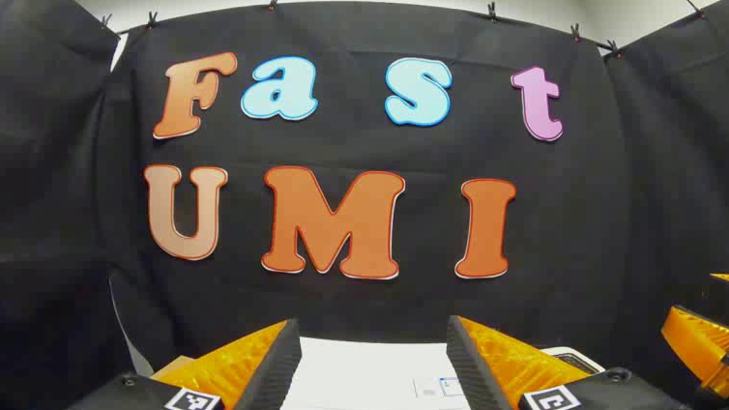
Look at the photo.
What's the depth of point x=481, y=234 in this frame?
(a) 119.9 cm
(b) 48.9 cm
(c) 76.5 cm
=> c
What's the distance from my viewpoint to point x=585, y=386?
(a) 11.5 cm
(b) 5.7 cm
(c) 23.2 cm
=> b
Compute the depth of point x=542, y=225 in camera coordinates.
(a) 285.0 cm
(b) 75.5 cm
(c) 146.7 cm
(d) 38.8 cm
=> b
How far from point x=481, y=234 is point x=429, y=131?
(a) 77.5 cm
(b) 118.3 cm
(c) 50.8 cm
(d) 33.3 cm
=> d
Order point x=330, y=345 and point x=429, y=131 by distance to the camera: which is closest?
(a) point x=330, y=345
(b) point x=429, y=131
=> a
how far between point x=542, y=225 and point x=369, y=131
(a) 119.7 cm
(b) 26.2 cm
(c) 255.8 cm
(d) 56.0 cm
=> d
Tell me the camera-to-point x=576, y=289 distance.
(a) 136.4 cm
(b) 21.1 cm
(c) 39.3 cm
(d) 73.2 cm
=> d
